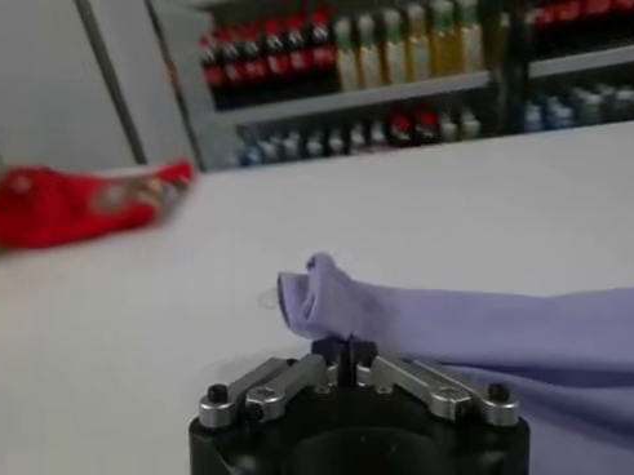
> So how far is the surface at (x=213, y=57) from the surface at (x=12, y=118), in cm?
142.5 cm
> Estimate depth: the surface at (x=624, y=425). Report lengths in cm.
20.1 cm
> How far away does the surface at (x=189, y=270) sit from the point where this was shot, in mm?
407 mm
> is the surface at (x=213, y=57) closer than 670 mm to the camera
no
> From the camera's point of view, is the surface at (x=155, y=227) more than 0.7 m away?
no
